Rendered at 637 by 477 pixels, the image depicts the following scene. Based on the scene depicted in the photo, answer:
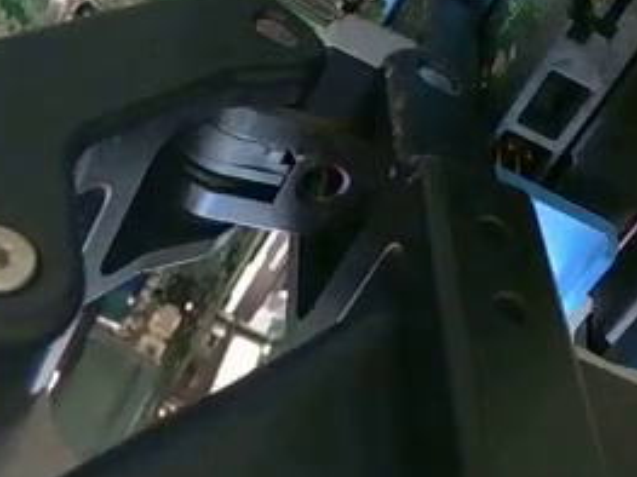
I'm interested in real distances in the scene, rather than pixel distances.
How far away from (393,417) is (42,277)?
2.9 cm

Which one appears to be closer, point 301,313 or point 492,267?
point 492,267

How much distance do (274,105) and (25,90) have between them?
2.8cm

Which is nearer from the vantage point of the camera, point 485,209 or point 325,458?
point 325,458

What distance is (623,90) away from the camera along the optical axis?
11.9 cm

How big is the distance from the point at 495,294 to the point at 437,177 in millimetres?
16

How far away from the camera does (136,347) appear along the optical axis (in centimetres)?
47.6

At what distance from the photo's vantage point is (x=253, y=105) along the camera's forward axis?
0.11 metres

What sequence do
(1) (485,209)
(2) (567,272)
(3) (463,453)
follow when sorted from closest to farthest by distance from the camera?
1. (3) (463,453)
2. (1) (485,209)
3. (2) (567,272)

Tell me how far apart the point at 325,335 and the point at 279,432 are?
1.3cm

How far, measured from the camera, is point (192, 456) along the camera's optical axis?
71 millimetres

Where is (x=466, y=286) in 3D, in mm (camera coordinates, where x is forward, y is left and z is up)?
(84, -13, -4)

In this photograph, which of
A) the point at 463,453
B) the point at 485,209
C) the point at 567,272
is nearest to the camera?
the point at 463,453

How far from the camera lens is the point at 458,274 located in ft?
0.28

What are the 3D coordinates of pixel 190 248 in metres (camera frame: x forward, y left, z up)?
(0.112, 0.014, -0.001)

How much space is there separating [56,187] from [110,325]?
1.330ft

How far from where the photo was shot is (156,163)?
0.353ft

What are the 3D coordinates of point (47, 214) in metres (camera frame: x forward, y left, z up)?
(0.080, 0.021, 0.002)

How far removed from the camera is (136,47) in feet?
0.33

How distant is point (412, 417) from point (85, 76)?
0.04 metres

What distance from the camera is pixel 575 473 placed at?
0.235 feet

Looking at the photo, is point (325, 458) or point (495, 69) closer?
point (325, 458)

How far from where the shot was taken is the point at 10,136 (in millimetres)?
85
